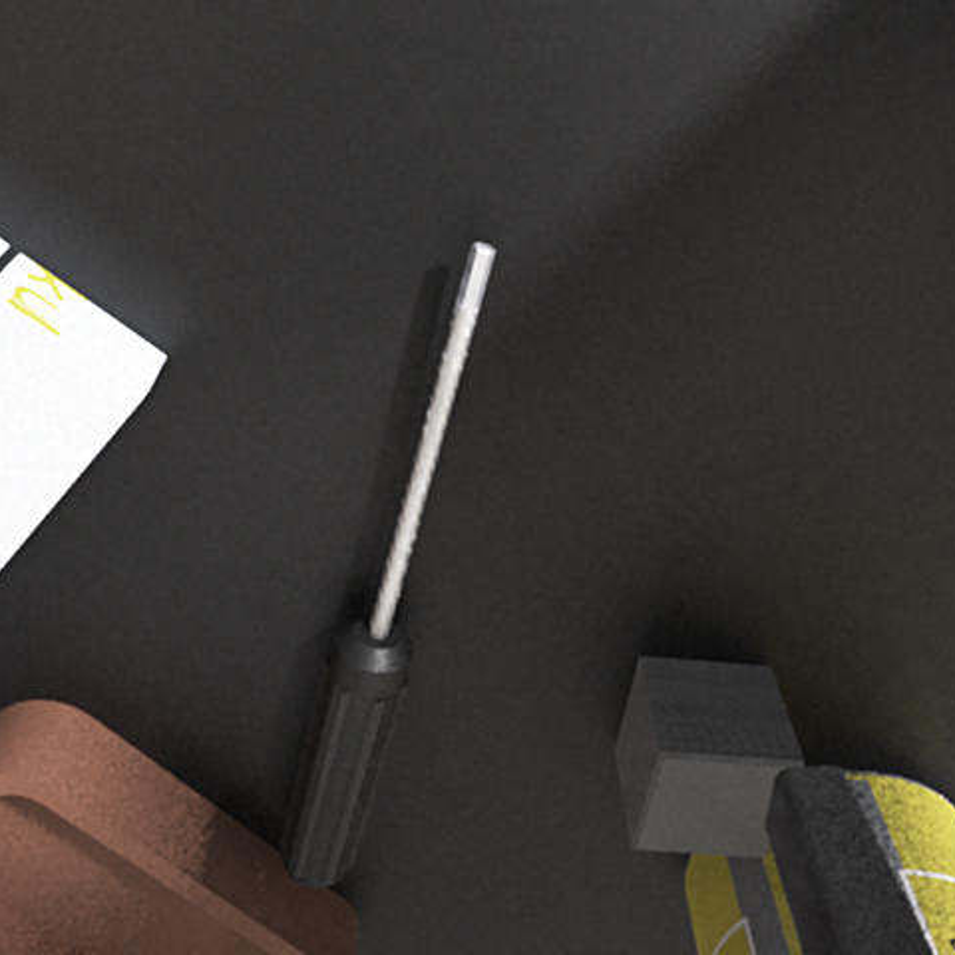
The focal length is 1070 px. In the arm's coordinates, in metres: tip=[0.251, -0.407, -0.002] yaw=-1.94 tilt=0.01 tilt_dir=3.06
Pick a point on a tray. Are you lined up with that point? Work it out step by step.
Tray: pixel (88, 888)
Going straight down, the gripper lands at: (404, 409)
Offset right in the image ≈ -0.079 m
Offset up in the image ≈ -0.127 m
Image right, in the arm's axes = (cos(yaw), sin(yaw)) = (cos(-1.94), sin(-1.94)) = (-0.361, -0.933)
Image up, in the arm's axes = (-sin(yaw), cos(yaw)) = (0.933, -0.361)
Move = offset right × image right + offset up × image up = -0.079 × (-0.361, -0.933) + (-0.127) × (0.933, -0.361) = (-0.090, 0.120) m
New position = tip + move = (0.251, -0.407) + (-0.090, 0.120) = (0.161, -0.287) m
Distance to move = √((-0.090)² + 0.120²) = 0.150 m
Lined up (within 0.02 m)? 0.150 ≥ 0.02, so no
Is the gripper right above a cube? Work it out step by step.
Cube: pixel (703, 757)
Going straight down, the gripper lands at: (404, 409)
Offset right in the image ≈ 0.054 m
Offset up in the image ≈ -0.059 m
Image right, in the arm's axes = (cos(yaw), sin(yaw)) = (cos(-1.94), sin(-1.94)) = (-0.361, -0.933)
Image up, in the arm's axes = (-sin(yaw), cos(yaw)) = (0.933, -0.361)
Move = offset right × image right + offset up × image up = 0.054 × (-0.361, -0.933) + (-0.059) × (0.933, -0.361) = (-0.075, -0.029) m
New position = tip + move = (0.251, -0.407) + (-0.075, -0.029) = (0.176, -0.436) m
Distance to move = √((-0.075)² + (-0.029)²) = 0.080 m
Lined up (within 0.02 m)? 0.080 ≥ 0.02, so no
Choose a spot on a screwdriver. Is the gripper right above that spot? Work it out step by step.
Screwdriver: pixel (371, 655)
Going straight down, the gripper lands at: (404, 409)
Offset right in the image ≈ -0.007 m
Offset up in the image ≈ -0.045 m
Image right, in the arm's axes = (cos(yaw), sin(yaw)) = (cos(-1.94), sin(-1.94)) = (-0.361, -0.933)
Image up, in the arm's axes = (-sin(yaw), cos(yaw)) = (0.933, -0.361)
Move = offset right × image right + offset up × image up = -0.007 × (-0.361, -0.933) + (-0.045) × (0.933, -0.361) = (-0.039, 0.023) m
New position = tip + move = (0.251, -0.407) + (-0.039, 0.023) = (0.212, -0.384) m
Distance to move = √((-0.039)² + 0.023²) = 0.045 m
Lined up (within 0.02 m)? 0.045 ≥ 0.02, so no
